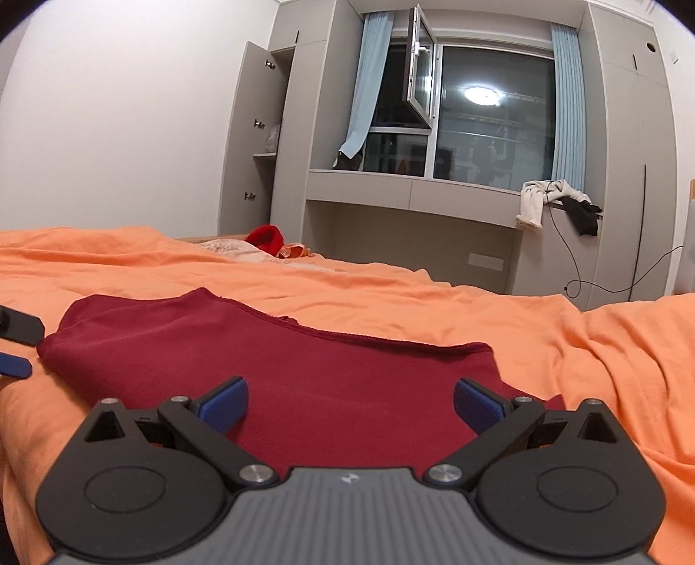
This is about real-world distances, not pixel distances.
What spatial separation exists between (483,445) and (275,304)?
459 mm

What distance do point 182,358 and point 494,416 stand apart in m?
0.24

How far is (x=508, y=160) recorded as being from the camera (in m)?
2.19

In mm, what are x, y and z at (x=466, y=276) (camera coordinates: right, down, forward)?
(828, -184, 2201)

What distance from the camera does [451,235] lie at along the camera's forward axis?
2194 millimetres

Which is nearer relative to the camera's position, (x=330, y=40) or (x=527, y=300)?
(x=527, y=300)

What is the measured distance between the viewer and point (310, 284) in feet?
2.04

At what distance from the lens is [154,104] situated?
4.385 ft

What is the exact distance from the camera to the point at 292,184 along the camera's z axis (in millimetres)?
2031

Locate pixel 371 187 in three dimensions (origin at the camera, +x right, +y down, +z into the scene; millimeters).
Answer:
(125, -687, 1847)

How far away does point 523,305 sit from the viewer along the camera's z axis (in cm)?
57.8

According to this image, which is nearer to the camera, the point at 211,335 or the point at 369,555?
the point at 369,555

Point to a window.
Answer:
[473, 126]

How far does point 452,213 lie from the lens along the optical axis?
1.69m

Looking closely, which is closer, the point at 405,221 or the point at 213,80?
the point at 213,80

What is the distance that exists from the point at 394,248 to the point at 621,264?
5.235 ft

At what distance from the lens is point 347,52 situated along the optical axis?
1.94 metres

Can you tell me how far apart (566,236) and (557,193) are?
264 mm
